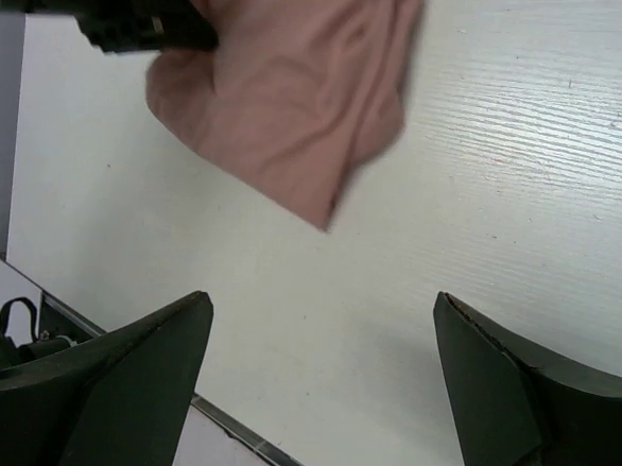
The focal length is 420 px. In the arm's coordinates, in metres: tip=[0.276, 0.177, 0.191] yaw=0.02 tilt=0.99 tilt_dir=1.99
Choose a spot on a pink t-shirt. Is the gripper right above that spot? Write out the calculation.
Pink t-shirt: pixel (292, 106)
Where the gripper would land: (457, 277)
Gap right in the image: about -0.131 m
Gap up in the image: about 0.140 m
Image right, in the arm's axes = (cos(yaw), sin(yaw)) = (cos(0.02), sin(0.02)) = (1.000, 0.020)
Image up, in the arm's axes = (-sin(yaw), cos(yaw)) = (-0.020, 1.000)
Move = gap right * image right + gap up * image up = -0.131 * (1.000, 0.020) + 0.140 * (-0.020, 1.000) = (-0.134, 0.137) m
Goal = tip + move = (0.276, 0.177) + (-0.134, 0.137) = (0.142, 0.314) m
Distance to move = sqrt((-0.134)^2 + 0.137^2) = 0.192 m
Lined up (within 0.02 m)? 0.192 >= 0.02, so no
